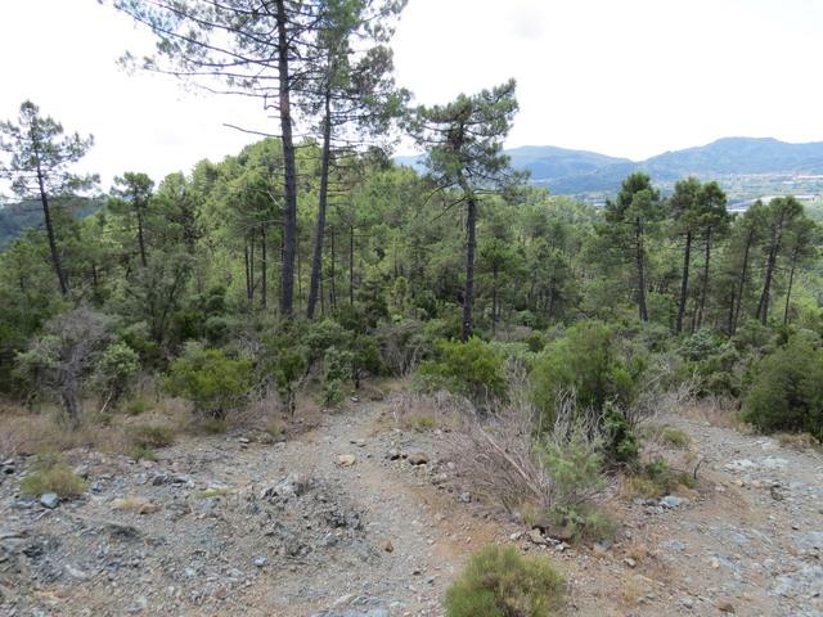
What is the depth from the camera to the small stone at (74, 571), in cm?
344.1
